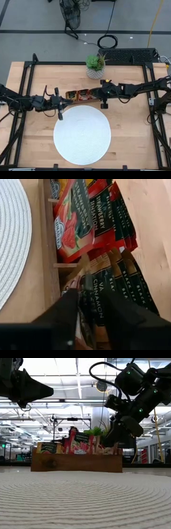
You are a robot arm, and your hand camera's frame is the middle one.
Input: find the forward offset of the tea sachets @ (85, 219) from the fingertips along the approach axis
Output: 23 millimeters
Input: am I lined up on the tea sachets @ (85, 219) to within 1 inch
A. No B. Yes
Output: A.
